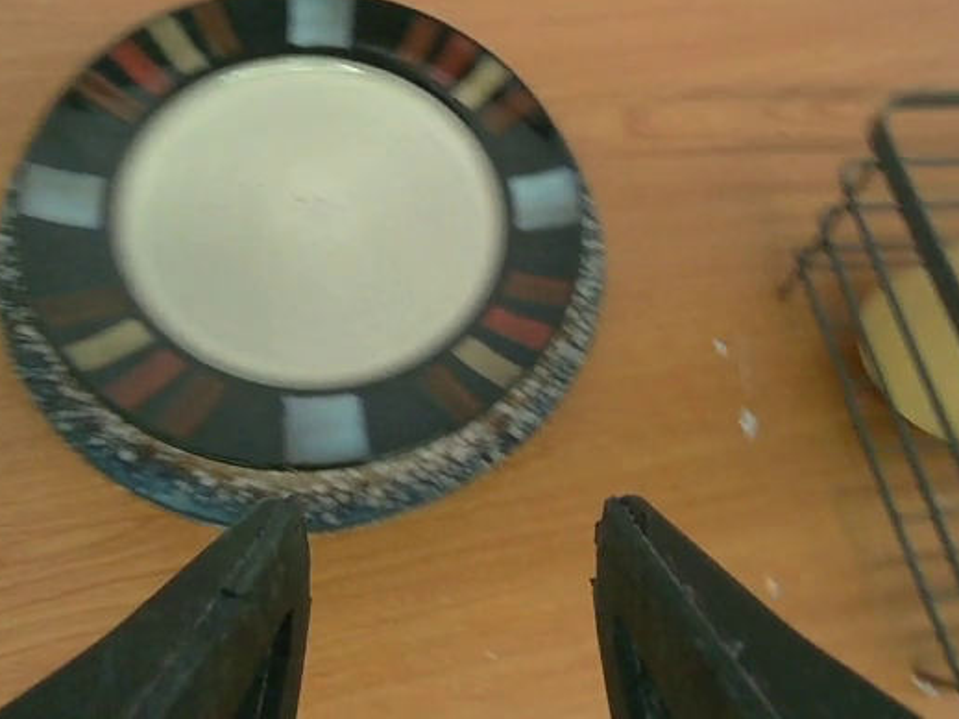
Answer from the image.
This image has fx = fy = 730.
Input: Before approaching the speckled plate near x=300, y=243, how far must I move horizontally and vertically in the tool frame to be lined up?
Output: Left: 6.1 centimeters, down: 4.0 centimeters
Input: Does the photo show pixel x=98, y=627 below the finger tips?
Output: Yes
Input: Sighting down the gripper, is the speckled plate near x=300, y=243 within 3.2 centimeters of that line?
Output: No
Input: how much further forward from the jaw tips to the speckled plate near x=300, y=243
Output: 20.3 centimeters
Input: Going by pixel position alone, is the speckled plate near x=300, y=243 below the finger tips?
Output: No
